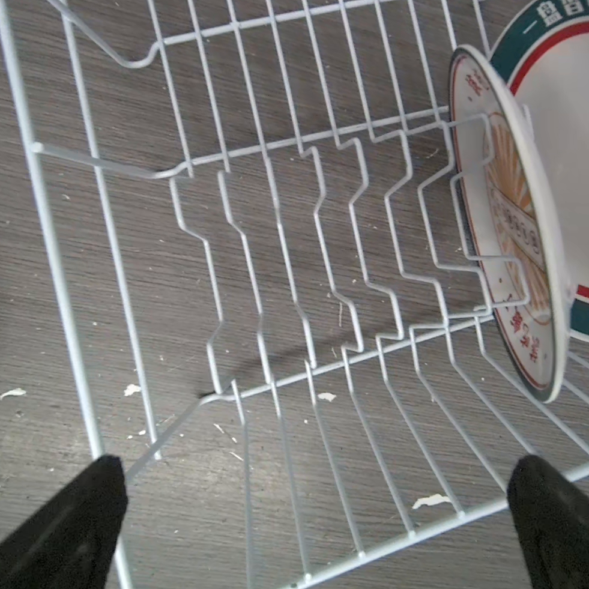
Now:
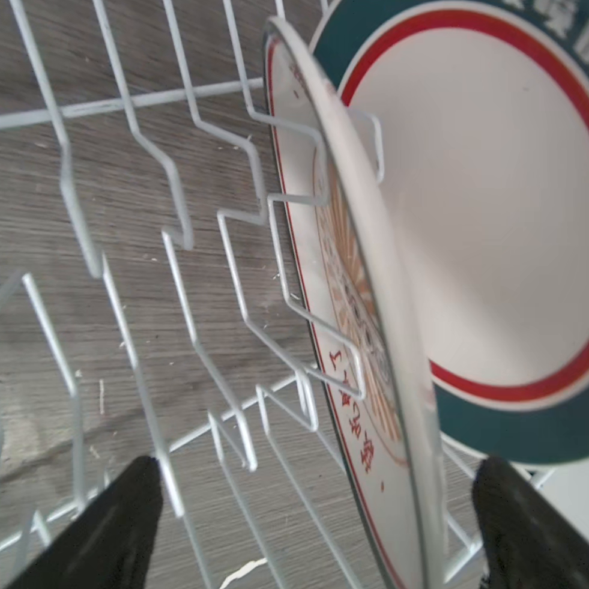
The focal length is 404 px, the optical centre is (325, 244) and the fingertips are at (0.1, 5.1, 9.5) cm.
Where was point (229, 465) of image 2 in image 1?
[425, 379]
